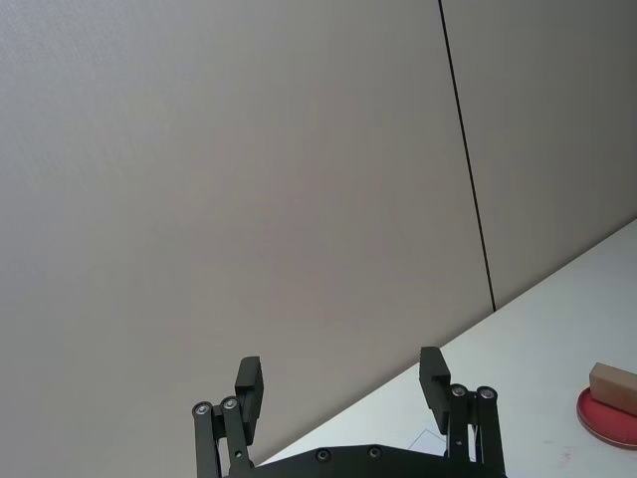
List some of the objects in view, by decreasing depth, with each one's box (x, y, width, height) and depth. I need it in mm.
red plate: [576, 388, 61, 61], 319 mm
wooden block: [589, 362, 48, 53], 313 mm

